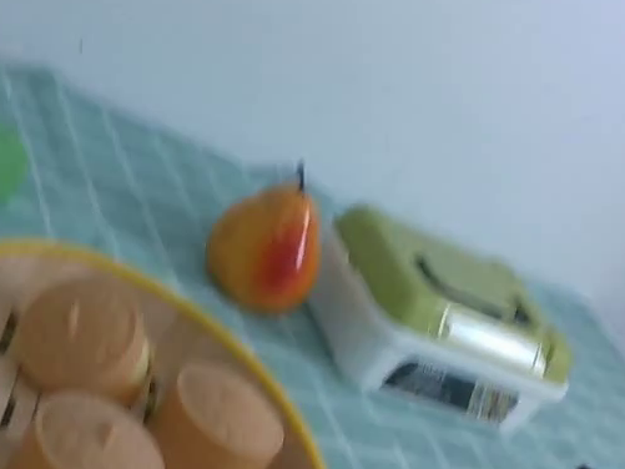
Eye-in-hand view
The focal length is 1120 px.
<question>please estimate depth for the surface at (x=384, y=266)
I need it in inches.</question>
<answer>31.8 inches.</answer>
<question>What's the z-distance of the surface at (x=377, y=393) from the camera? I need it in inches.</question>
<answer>31.7 inches.</answer>
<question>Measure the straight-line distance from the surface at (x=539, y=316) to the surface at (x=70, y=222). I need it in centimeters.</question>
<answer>35.7 centimeters.</answer>
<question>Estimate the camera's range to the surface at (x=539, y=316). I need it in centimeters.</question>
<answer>86.2 centimeters.</answer>
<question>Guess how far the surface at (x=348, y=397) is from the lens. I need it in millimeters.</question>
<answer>776 millimeters.</answer>
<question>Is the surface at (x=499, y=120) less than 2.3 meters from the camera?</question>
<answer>Yes.</answer>
